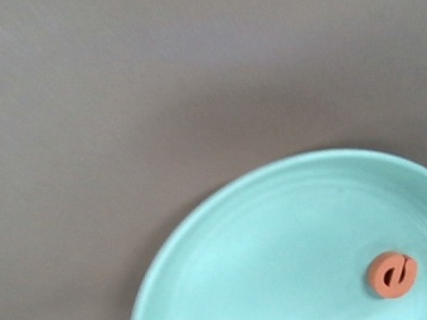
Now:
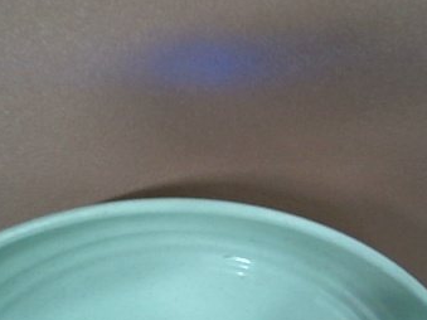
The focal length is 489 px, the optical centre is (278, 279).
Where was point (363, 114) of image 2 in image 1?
[404, 95]
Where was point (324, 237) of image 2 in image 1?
[399, 163]
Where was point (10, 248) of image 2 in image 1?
[231, 192]
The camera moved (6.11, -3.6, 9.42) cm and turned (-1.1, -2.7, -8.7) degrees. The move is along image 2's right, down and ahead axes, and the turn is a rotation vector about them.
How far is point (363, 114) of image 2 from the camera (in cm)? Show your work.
In image 1: (404, 95)
Lens distortion: small
Without the rotation = (404, 95) rotated by (1.1, 2.7, 8.7) degrees = (458, 105)
Shift in x = 458 - 363 = 95 px
Pixels from centre = 458 - 278 = 180 px
Depth = (focal length * move right - pixels from centre * move ahead) / shift = (489 * 6.11 - 180 * 9.42) / 95 = (2987.79 - 1695.6) / 95 = 1292.19 / 95 = 13.6 cm
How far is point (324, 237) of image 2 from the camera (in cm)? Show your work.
In image 1: (399, 163)
Lens distortion: small
Without the rotation = (399, 163) rotated by (1.1, 2.7, 8.7) degrees = (442, 173)
Shift in x = 442 - 324 = 118 px
Pixels from centre = 442 - 278 = 164 px
Depth = (focal length * move right - pixels from centre * move ahead) / shift = (489 * 6.11 - 164 * 9.42) / 118 = (2987.79 - 1544.88) / 118 = 1442.91 / 118 = 12.2 cm
